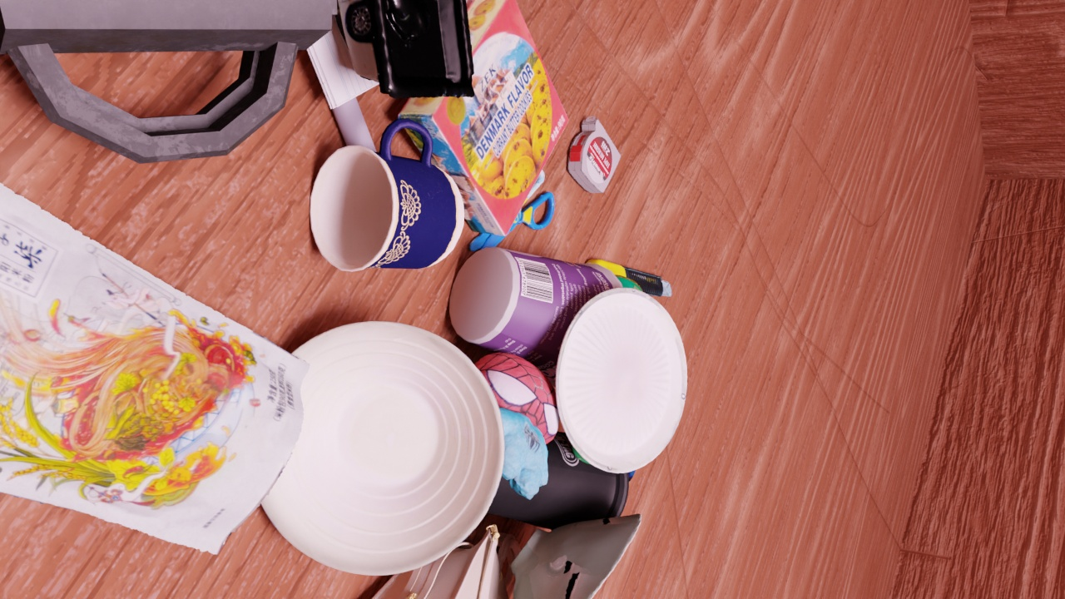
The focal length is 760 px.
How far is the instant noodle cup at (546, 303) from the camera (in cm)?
68.1
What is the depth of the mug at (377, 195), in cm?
55.3
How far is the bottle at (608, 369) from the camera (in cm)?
74.5
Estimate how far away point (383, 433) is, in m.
0.524
